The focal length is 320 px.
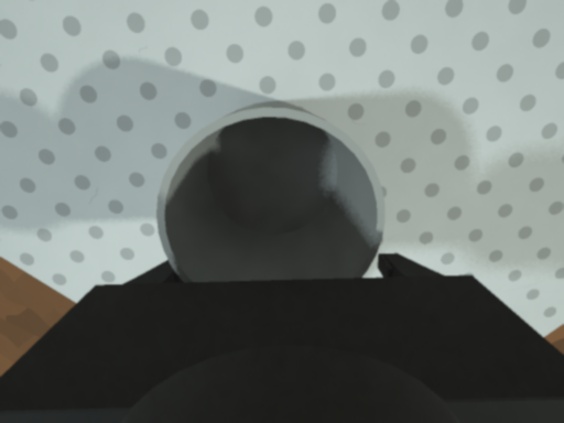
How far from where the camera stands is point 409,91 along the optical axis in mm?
188

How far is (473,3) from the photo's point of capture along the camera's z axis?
173 millimetres

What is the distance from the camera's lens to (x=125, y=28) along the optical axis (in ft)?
0.570

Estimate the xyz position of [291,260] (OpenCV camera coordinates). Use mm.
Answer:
(5, 27, 178)

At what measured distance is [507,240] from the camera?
0.736 feet

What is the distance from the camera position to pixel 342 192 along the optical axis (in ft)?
0.607

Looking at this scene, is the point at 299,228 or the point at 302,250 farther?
the point at 299,228

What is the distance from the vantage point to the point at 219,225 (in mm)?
189

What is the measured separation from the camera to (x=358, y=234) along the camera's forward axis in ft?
0.474

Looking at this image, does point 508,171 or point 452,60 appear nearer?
point 452,60

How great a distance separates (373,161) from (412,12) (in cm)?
8.3

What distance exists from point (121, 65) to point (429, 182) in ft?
0.654

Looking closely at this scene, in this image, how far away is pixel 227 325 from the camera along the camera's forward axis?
84mm

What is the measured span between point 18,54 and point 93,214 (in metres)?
0.098

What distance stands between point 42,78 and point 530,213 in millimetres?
318

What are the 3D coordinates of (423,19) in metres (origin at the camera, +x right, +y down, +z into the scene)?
(0.078, -0.106, 0.175)
